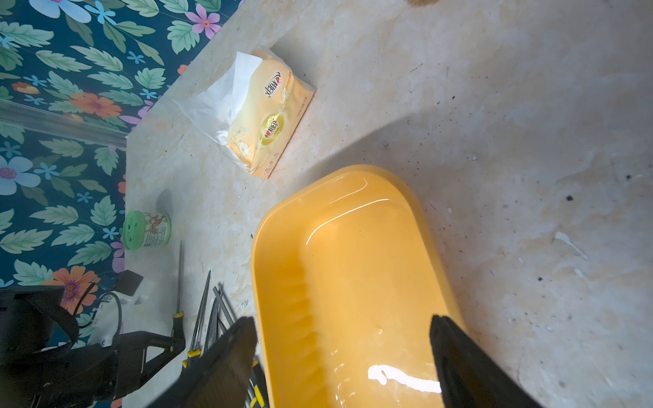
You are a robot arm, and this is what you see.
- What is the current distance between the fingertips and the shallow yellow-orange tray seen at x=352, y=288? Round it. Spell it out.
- Five inches
